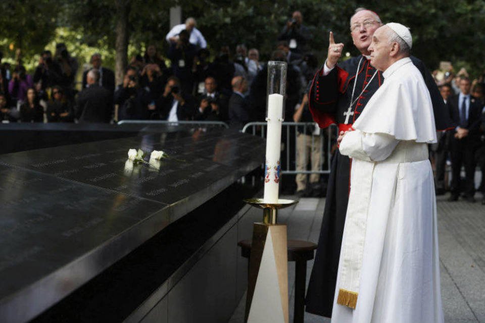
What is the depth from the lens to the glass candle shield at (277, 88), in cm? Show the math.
Edge pixels: (284, 61), (283, 119)
True size across the line of sight: about 29.8 cm
Size in pixels = sqrt((284 - 283)^2 + (119 - 61)^2) = 58 px
Focal length: about 860 px
Depth = focal length * true size / size in pixels = 860 * 29.8 / 58 = 441.9 cm
